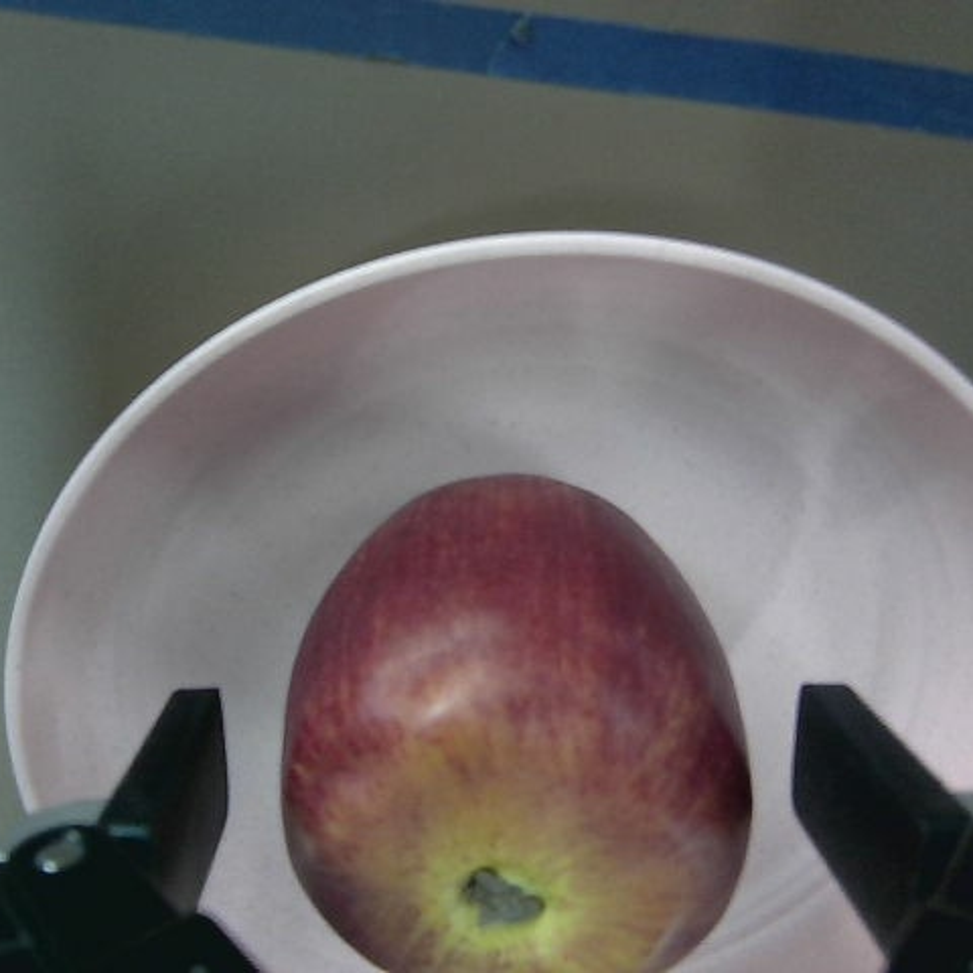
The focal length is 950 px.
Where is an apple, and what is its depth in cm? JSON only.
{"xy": [517, 775], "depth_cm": 11.9}
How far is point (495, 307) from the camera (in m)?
0.15
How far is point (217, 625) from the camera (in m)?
0.19
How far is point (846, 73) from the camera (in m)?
0.15
